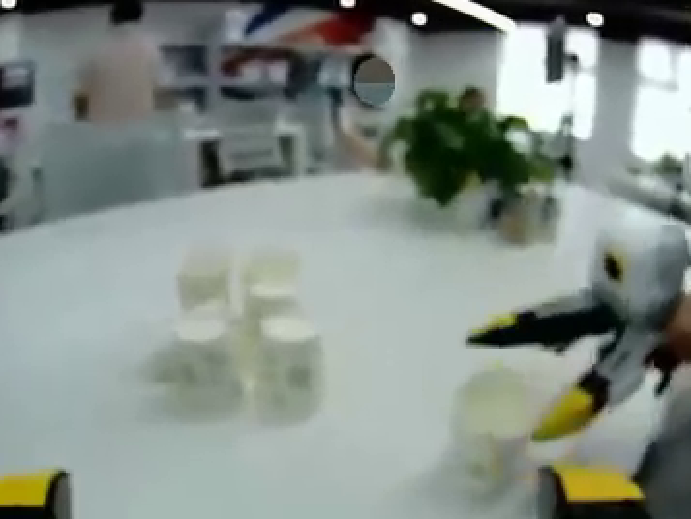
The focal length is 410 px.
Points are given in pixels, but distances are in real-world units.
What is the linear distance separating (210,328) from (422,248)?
53.3cm

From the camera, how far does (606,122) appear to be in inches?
174.13

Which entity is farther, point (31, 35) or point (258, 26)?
point (258, 26)

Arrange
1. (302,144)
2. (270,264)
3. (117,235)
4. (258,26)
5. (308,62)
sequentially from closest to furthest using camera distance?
(270,264), (117,235), (302,144), (258,26), (308,62)

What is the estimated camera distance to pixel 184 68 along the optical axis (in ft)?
15.156

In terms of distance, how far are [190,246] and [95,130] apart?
0.578 m

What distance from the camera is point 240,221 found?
898 millimetres

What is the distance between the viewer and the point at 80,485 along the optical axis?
0.808 feet

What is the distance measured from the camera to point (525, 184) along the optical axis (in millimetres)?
835

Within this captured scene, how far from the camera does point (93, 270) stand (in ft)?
2.062

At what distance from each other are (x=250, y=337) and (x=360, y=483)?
0.618 feet

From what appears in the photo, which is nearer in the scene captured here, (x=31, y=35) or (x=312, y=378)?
(x=312, y=378)

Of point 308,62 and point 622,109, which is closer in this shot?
point 622,109

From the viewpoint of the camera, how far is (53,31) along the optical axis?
11.186ft

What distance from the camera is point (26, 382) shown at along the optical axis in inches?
13.56

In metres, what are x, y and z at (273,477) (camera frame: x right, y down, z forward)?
(-0.053, 0.172, 0.291)

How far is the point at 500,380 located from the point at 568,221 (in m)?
1.014

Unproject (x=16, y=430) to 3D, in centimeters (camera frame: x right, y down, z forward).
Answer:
(-31.5, 16.1, 27.9)

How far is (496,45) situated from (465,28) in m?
0.645

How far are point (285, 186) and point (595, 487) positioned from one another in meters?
1.200

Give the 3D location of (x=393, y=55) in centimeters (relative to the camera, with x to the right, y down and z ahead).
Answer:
(87.7, -337.6, 623.1)

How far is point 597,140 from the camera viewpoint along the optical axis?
4.588 meters

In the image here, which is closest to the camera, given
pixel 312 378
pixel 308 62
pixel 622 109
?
pixel 312 378
